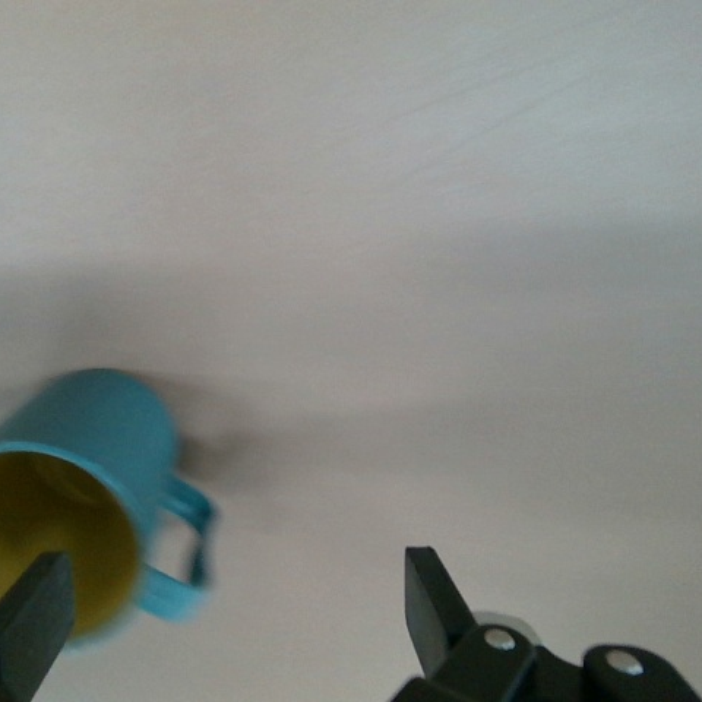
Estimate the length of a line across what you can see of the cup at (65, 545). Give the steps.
Physical span ≈ 8.4 cm
Endpoints: (7, 420), (106, 632)
Apparent span = √((106 − 7)² + (632 − 420)²) = 234 px
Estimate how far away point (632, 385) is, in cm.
29.2
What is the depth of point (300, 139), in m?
0.26
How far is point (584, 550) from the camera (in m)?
0.32
